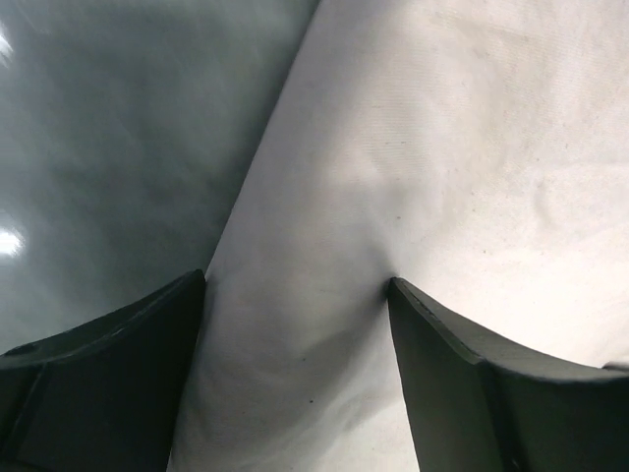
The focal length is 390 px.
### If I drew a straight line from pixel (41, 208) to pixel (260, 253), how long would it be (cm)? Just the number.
7.8

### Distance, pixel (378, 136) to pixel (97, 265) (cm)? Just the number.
11.8

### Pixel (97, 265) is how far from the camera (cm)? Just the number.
14.9

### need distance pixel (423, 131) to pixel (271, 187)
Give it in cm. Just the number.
6.1

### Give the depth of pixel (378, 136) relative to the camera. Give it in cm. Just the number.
13.8

